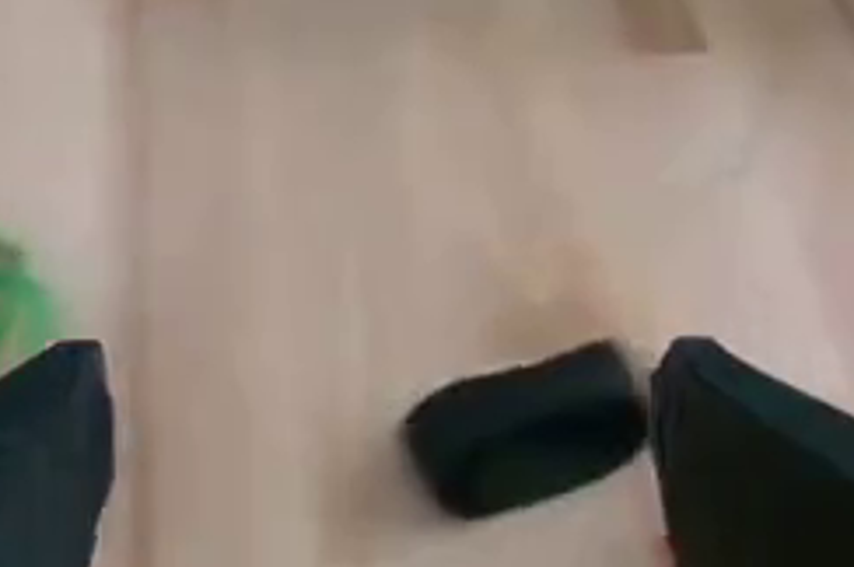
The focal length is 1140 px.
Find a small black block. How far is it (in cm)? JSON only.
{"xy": [526, 425], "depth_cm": 23.4}
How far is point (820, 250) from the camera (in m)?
0.281
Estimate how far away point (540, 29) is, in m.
0.332
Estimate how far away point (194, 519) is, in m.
0.240
